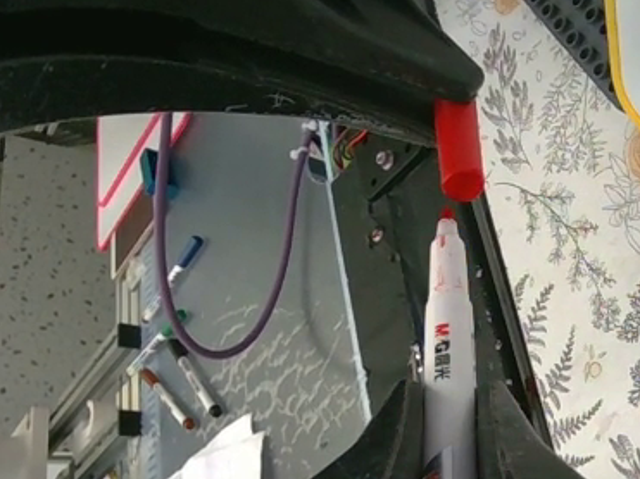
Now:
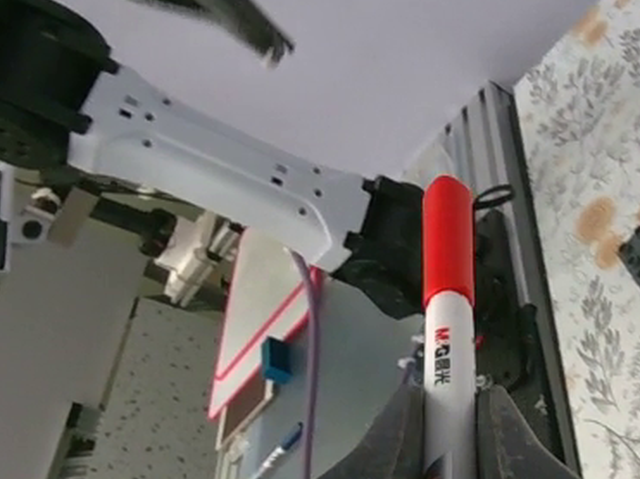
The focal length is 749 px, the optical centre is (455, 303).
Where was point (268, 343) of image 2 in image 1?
[146, 157]
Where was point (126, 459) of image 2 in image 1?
[28, 308]
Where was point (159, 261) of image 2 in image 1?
hidden
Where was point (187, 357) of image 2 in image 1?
[73, 195]
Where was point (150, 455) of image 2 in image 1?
[54, 302]
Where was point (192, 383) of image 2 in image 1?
[83, 222]
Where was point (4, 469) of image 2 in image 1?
out of view
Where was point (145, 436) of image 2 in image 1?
[44, 284]
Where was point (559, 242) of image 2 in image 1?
out of view
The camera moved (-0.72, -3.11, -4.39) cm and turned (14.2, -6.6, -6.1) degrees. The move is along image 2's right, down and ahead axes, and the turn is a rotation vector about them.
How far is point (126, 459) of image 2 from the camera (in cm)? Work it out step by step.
In image 1: (28, 308)
Lens distortion: small
Corrected for the turn = (28, 308) rotated by (-14.2, 6.6, 6.1) degrees = (119, 452)
Shift in x = 119 - 126 = -7 px, too small to triangulate
Estimated depth ≈ 228.2 cm
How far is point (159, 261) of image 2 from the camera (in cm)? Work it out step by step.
In image 1: hidden, so can't triangulate
Estimated depth ≈ 151.9 cm
